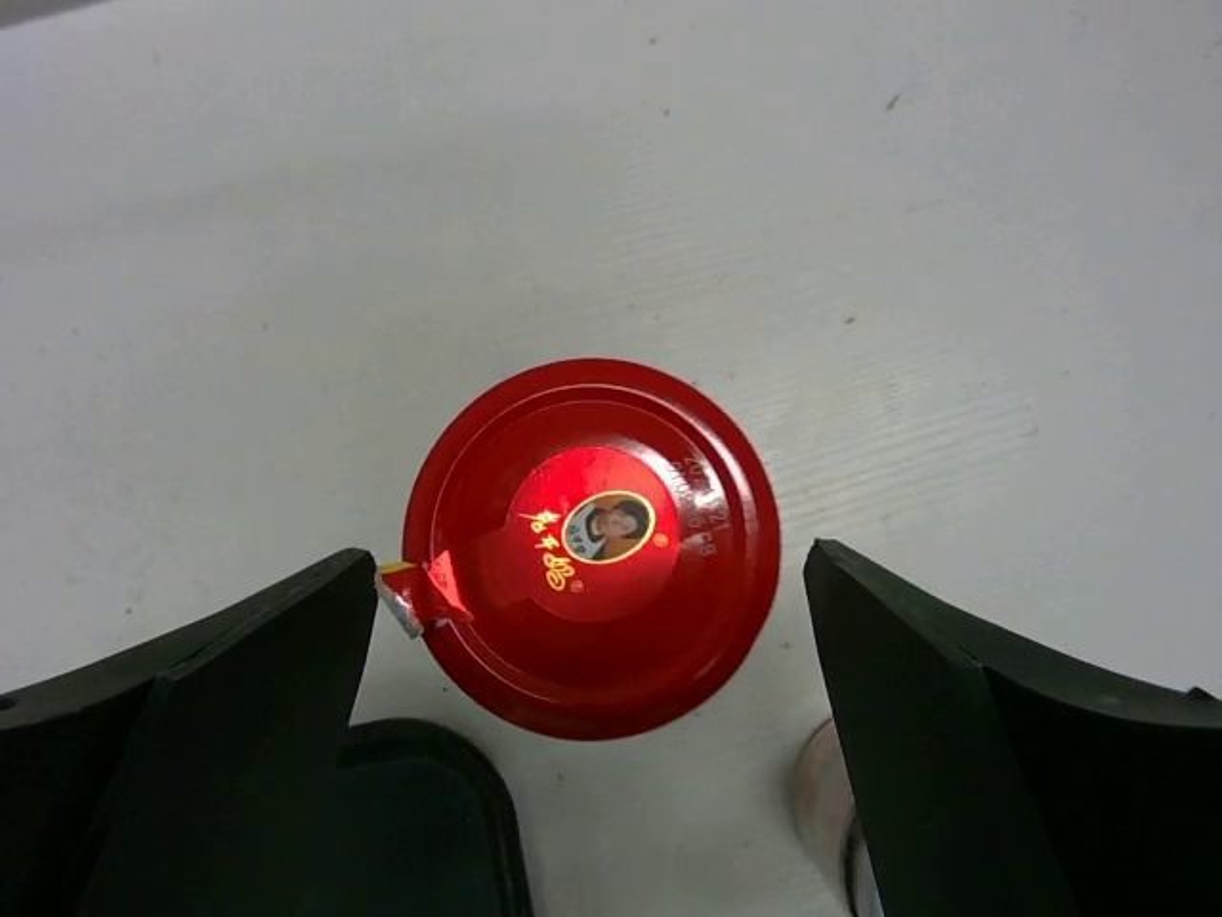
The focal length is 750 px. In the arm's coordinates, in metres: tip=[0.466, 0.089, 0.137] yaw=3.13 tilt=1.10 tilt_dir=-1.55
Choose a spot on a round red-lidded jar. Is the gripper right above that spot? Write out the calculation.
Round red-lidded jar: at (592, 524)
Where the gripper would land: (589, 561)
Error right in the image ≈ 0.003 m
Error up in the image ≈ 0.004 m
Image right, in the arm's axes = (cos(yaw), sin(yaw)) = (cos(3.13), sin(3.13)) = (-1.000, 0.012)
Image up, in the arm's axes = (-sin(yaw), cos(yaw)) = (-0.012, -1.000)
Move = error right * image right + error up * image up = 0.003 * (-1.000, 0.012) + 0.004 * (-0.012, -1.000) = (-0.003, -0.004) m
Goal = tip + move = (0.466, 0.089) + (-0.003, -0.004) = (0.463, 0.085) m
Distance to move = sqrt((-0.003)^2 + (-0.004)^2) = 0.005 m
Lined up (within 0.02 m)? 0.005 < 0.02, so yes
